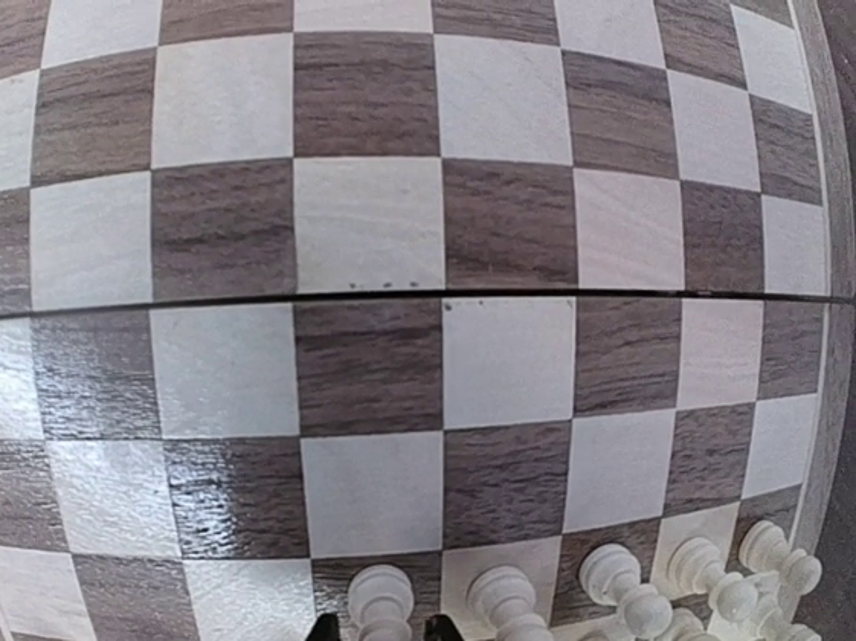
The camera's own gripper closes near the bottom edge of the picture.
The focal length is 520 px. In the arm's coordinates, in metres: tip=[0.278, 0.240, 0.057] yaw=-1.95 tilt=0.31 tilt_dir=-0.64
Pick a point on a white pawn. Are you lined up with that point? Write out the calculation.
White pawn: at (383, 603)
Spot straight below the gripper: (383, 639)
Gap right in the picture ≈ 0.002 m
Gap up in the picture ≈ -0.001 m
Picture right, in the arm's axes = (cos(yaw), sin(yaw)) = (cos(-1.95), sin(-1.95)) = (-0.370, -0.929)
Picture up, in the arm's axes = (-sin(yaw), cos(yaw)) = (0.929, -0.370)
Move = gap right × picture right + gap up × picture up = 0.002 × (-0.370, -0.929) + (-0.001) × (0.929, -0.370) = (-0.002, -0.001) m
New position = tip + move = (0.278, 0.240) + (-0.002, -0.001) = (0.276, 0.239) m
Distance to move = √((-0.002)² + (-0.001)²) = 0.002 m
Lined up (within 0.02 m)? 0.002 < 0.02, so yes
